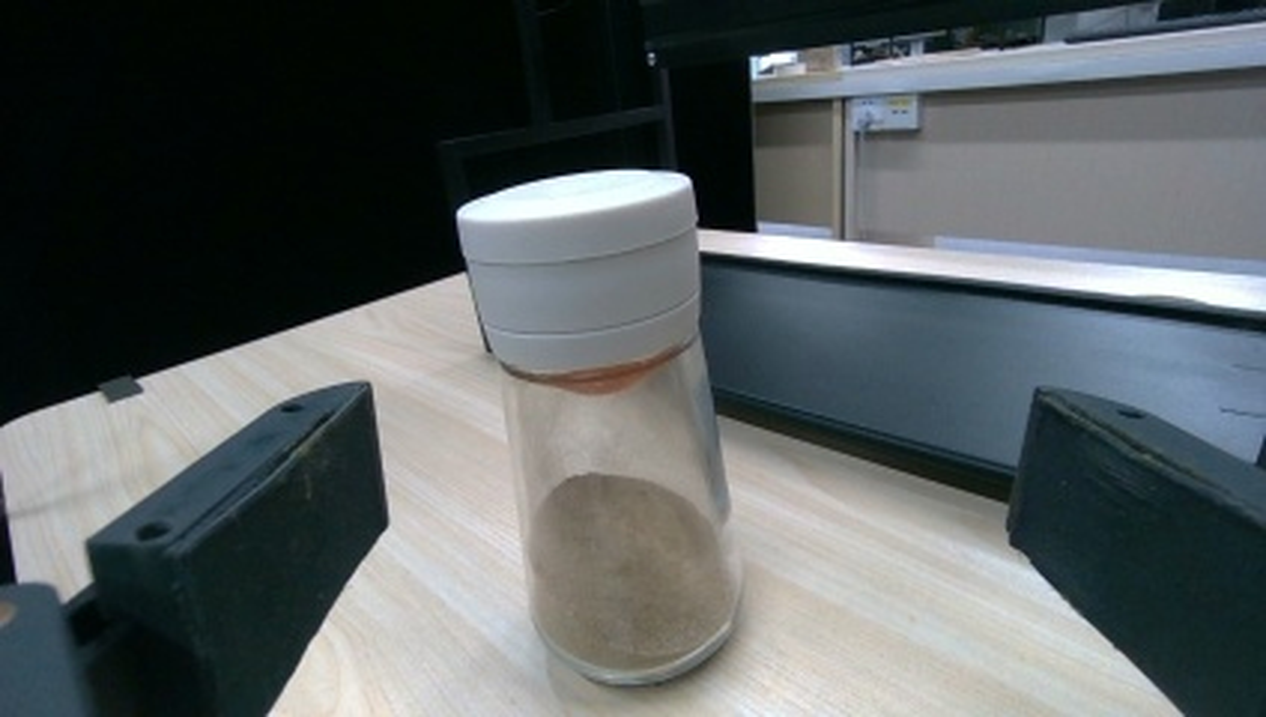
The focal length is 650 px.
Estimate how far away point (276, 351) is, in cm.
50.3
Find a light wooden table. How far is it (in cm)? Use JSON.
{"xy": [897, 596], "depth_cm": 21.5}
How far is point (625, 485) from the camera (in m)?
0.17
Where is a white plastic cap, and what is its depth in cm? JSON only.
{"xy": [586, 273], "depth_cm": 14.9}
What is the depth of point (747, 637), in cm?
20.5
